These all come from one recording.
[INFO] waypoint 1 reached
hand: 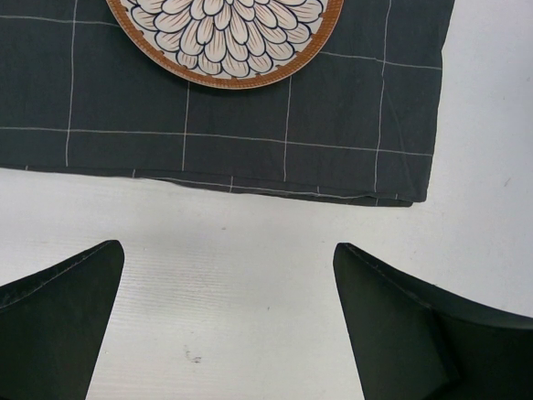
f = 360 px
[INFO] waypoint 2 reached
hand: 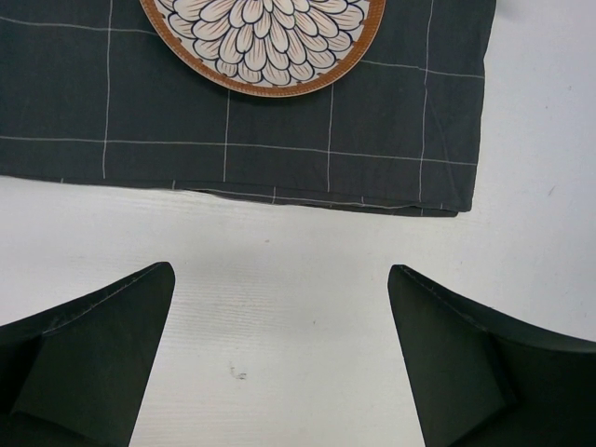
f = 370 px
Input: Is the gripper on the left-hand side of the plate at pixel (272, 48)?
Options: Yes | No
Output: No
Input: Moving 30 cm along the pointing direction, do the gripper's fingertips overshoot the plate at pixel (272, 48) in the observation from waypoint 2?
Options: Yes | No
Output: Yes
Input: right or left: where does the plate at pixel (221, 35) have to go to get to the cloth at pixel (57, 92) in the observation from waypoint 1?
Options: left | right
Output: left
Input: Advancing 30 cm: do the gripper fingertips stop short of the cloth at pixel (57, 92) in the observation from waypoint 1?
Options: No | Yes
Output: No
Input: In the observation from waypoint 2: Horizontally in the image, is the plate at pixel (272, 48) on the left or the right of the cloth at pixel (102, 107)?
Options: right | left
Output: right
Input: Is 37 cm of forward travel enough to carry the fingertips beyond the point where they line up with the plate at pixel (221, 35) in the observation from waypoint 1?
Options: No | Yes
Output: Yes
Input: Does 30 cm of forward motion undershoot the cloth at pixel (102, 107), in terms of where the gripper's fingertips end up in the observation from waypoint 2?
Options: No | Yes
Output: No
